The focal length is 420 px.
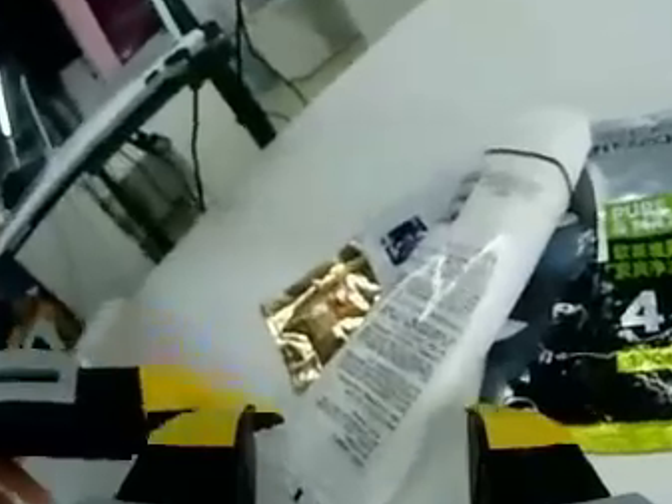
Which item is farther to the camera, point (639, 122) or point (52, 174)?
point (52, 174)

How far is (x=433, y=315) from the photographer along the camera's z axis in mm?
135

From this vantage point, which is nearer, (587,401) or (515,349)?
(587,401)

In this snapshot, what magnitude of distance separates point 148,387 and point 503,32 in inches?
14.74

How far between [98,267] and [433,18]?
1.494m

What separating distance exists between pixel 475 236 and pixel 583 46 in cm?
21.3

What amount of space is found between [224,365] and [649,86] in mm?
281

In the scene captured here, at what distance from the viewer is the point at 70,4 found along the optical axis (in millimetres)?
431

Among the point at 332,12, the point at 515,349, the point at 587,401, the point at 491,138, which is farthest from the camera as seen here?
the point at 332,12

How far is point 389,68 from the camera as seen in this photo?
0.397m

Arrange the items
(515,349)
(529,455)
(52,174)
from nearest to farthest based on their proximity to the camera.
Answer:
(529,455) < (515,349) < (52,174)

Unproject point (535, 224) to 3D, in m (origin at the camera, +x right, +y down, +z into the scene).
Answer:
(0.069, -0.009, 0.136)

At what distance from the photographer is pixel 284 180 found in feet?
1.096

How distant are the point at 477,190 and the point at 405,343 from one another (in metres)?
0.065

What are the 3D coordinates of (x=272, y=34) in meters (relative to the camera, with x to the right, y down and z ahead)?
(-0.530, -1.710, 3.020)

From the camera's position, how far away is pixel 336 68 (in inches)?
117.25

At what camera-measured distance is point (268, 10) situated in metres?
2.912

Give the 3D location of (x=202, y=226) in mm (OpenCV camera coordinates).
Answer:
(-119, -22, 363)

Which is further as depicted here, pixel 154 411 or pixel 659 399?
pixel 154 411

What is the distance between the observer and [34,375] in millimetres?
114

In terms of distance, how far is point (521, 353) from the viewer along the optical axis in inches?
5.12

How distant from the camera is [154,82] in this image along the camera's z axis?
312 millimetres

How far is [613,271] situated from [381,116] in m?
0.235
